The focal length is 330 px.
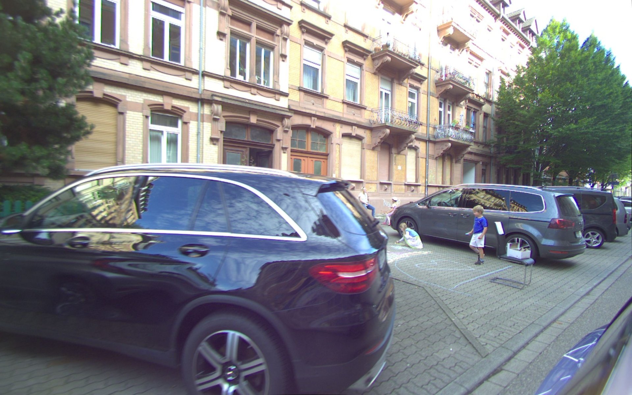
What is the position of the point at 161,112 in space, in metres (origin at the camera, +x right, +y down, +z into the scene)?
(-5.03, -2.60, 10.94)

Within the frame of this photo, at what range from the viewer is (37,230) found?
258cm

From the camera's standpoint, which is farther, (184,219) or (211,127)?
(211,127)

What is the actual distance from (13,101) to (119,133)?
13.3 feet

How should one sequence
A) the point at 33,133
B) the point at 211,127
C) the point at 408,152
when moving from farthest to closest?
the point at 408,152
the point at 211,127
the point at 33,133

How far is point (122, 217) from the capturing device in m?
2.44

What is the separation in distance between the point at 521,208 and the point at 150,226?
7.64 metres

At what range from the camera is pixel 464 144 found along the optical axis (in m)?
22.8

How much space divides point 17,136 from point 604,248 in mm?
15162

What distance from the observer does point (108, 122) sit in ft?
32.6

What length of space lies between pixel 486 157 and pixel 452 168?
5518 millimetres

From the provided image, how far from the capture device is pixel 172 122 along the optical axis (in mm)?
11519

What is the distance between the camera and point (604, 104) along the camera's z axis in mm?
19583

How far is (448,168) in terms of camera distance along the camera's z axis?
2299 centimetres

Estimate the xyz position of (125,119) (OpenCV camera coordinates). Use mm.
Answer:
(-5719, -2184, 10013)

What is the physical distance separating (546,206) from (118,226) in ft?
25.8

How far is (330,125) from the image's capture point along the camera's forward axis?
15523mm

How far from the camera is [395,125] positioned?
17079 mm

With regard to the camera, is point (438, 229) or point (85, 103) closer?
point (438, 229)

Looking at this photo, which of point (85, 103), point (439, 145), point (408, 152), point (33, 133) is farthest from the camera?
point (439, 145)

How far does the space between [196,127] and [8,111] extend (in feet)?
18.4

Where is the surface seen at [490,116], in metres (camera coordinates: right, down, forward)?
(15.06, -6.23, 27.51)

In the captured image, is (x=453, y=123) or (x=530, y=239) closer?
(x=530, y=239)
